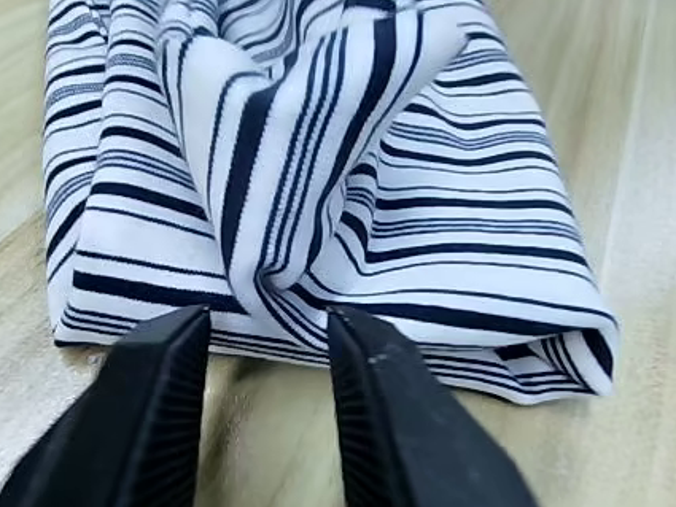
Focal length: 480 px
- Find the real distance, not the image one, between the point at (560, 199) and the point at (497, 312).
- 4.6 cm
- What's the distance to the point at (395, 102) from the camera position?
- 9.2 cm
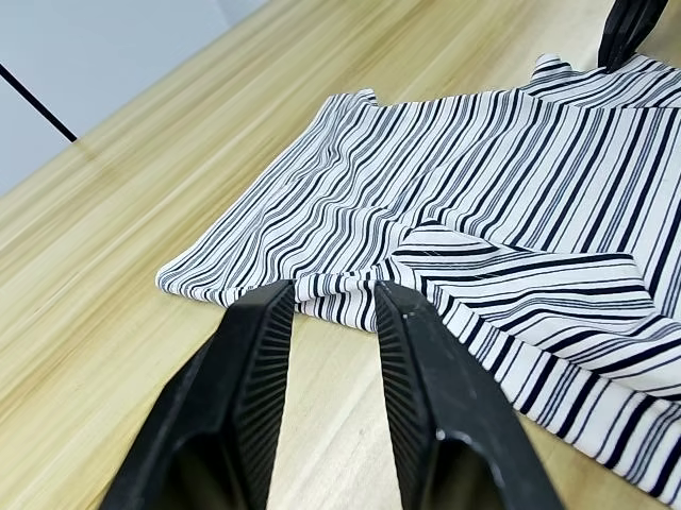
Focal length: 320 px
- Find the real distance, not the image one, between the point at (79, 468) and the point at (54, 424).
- 5.4 cm
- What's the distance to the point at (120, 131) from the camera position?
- 63.0 cm
